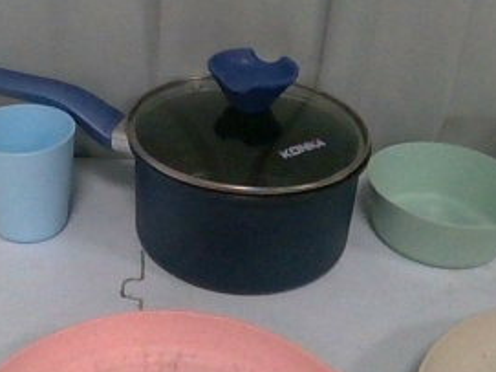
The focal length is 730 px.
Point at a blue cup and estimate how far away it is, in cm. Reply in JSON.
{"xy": [39, 186], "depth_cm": 52.1}
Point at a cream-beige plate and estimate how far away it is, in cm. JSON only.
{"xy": [474, 363], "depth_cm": 43.4}
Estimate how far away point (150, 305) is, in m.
0.498
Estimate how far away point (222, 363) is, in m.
0.431
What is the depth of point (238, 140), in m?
0.498
